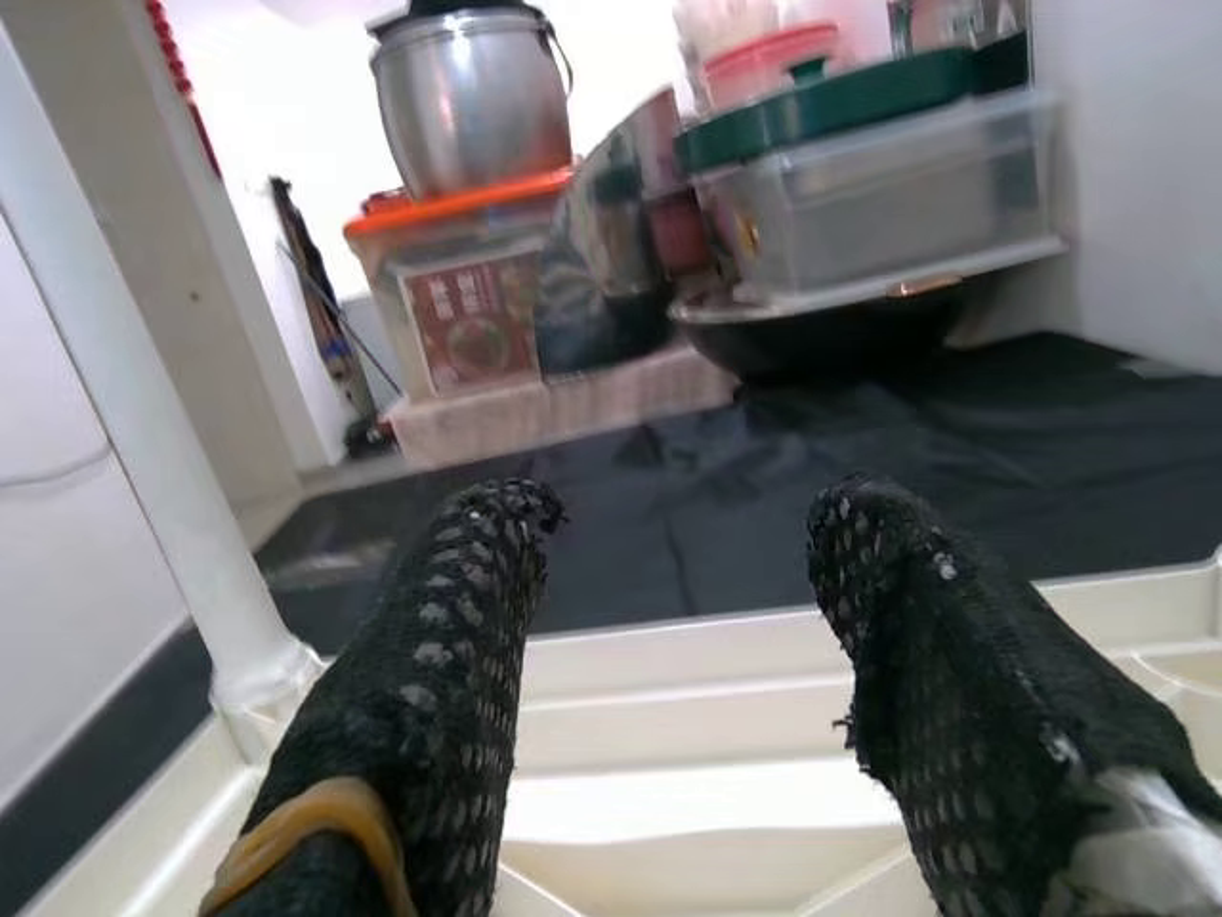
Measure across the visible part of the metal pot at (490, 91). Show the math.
Real size ≈ 24.4 cm
Edges: (383, 113), (559, 77)
Apparent size = sqrt((559 - 383)^2 + (113 - 77)^2) = 180 px
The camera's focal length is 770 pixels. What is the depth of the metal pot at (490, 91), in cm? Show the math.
Distance = focal length * real size / apparent size = 770 * 24.4 / 180 = 104.4 cm
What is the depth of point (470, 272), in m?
1.021
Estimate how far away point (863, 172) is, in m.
0.667
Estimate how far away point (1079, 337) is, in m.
0.691
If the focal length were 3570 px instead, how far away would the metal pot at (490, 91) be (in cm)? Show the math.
Distance = focal length * real size / apparent size = 3570 * 24.4 / 180 = 483.9 cm
